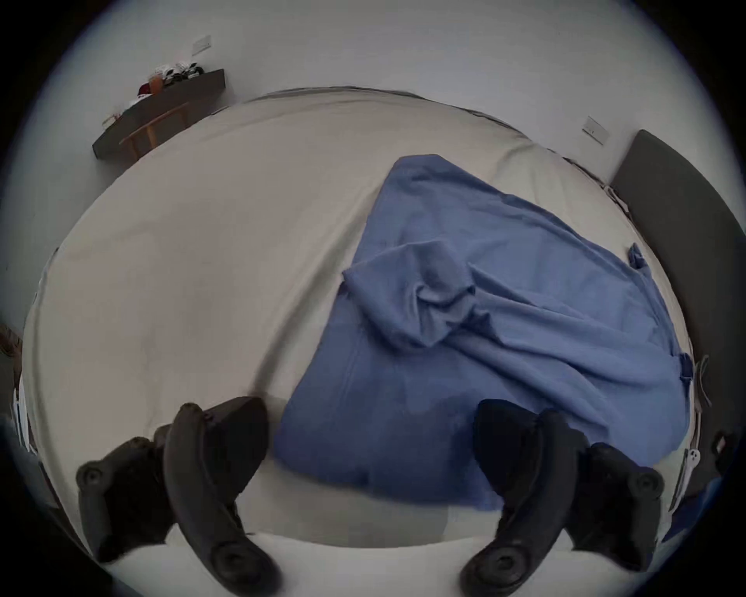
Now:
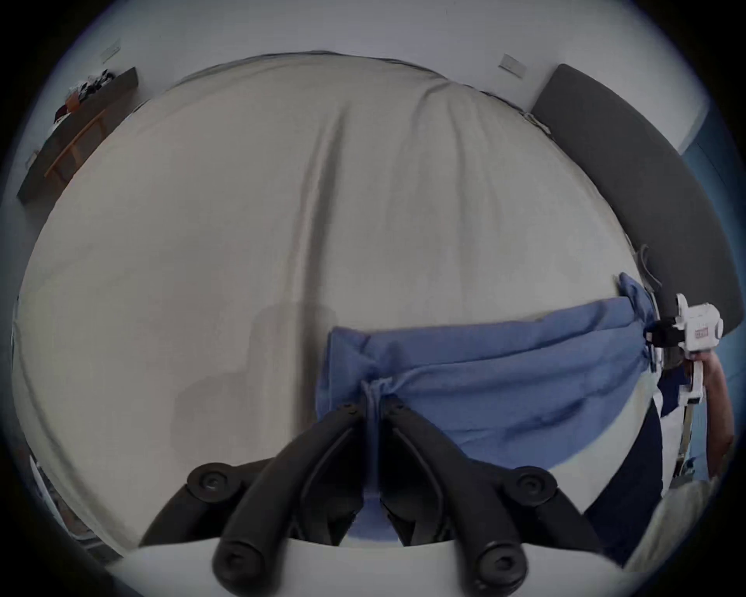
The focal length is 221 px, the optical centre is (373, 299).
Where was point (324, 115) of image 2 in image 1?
[366, 171]
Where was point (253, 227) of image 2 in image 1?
[209, 336]
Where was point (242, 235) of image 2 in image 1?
[197, 341]
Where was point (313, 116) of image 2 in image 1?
[353, 170]
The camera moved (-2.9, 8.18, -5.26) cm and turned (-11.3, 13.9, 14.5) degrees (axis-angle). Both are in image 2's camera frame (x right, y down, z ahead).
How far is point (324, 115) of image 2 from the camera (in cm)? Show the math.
Same point in image 1: (366, 171)
Lens distortion: too large to triangulate
Estimated depth ≈ 22.9 cm
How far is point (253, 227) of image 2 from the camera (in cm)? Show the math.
Same point in image 1: (209, 336)
Lens distortion: too large to triangulate
Estimated depth ≈ 14.0 cm
